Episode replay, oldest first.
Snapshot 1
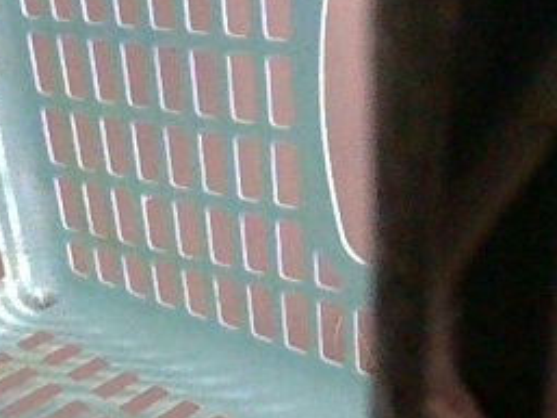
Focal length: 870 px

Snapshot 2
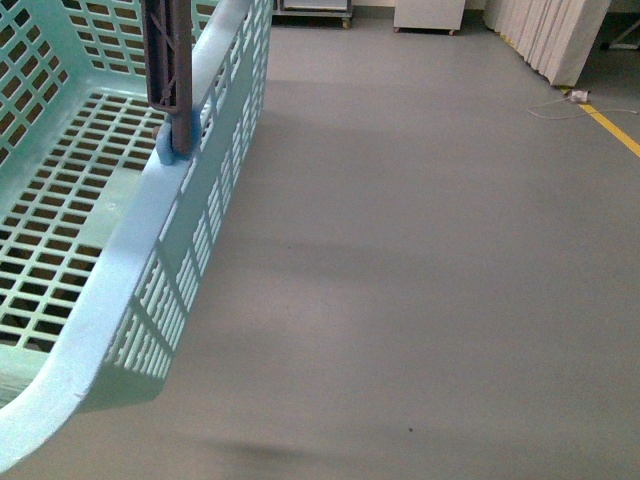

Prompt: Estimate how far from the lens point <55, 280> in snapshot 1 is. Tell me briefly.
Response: About 36.9 cm from the camera.

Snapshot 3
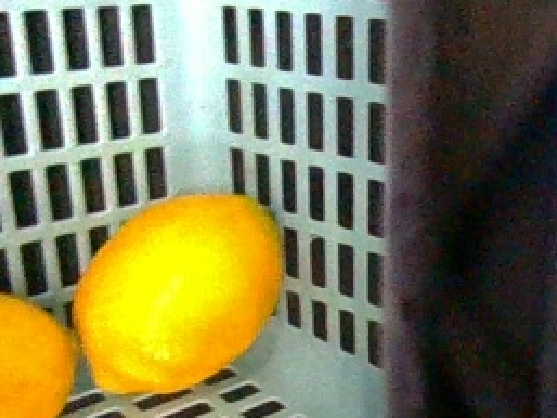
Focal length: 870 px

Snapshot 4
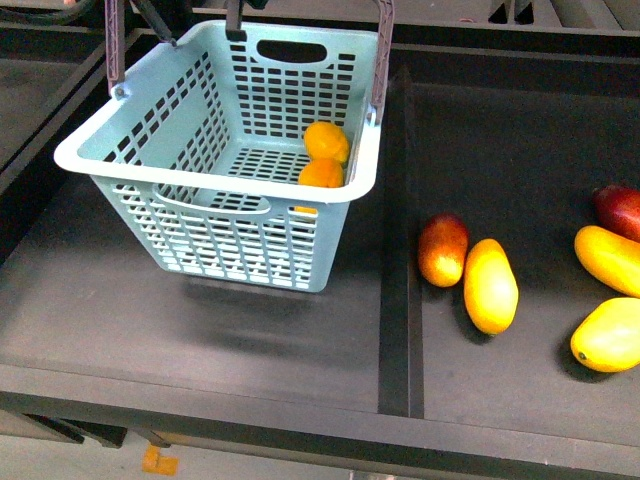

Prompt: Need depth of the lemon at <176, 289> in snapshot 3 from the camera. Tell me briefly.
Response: Around 29.7 cm.

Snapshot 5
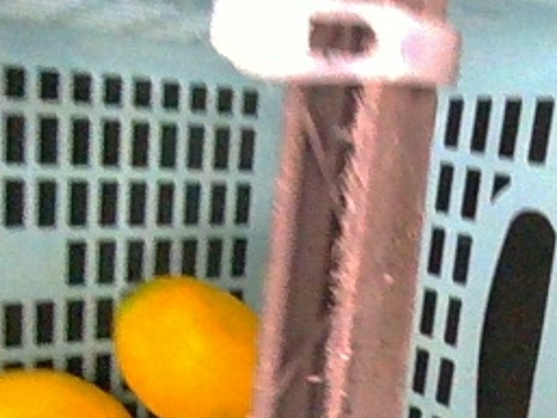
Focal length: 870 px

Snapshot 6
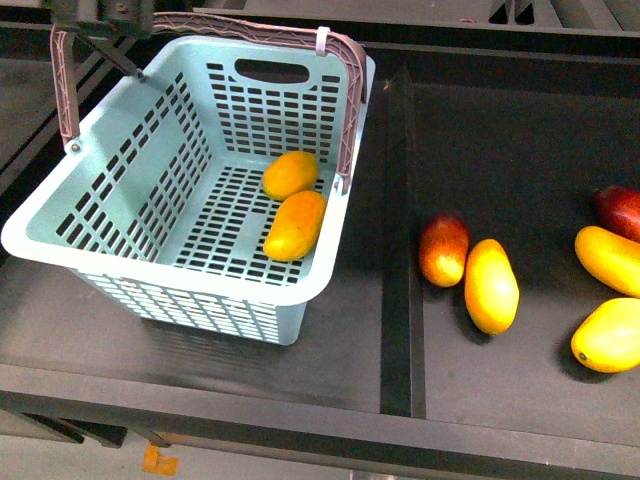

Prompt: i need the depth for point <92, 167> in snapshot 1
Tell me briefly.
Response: Roughly 34.3 cm.

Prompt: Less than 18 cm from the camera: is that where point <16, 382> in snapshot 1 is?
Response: no

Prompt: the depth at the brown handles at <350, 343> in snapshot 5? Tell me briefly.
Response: 11.1 cm, roughly.

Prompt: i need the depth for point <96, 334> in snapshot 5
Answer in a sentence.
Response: I'd estimate 41.2 cm.

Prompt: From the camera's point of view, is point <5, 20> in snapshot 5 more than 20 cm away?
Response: yes

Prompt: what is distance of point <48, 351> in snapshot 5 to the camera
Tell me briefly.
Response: Roughly 40.2 cm.

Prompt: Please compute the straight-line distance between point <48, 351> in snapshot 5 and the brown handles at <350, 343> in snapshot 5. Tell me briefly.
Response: Roughly 31.6 cm in a straight line.

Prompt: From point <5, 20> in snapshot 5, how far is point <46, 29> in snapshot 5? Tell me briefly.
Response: Around 1.6 cm, point to point.

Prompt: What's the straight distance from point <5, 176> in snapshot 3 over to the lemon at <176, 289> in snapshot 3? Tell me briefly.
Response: Close to 7.1 cm.

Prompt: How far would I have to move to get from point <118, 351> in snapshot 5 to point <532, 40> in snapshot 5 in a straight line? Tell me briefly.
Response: Close to 21.8 cm.

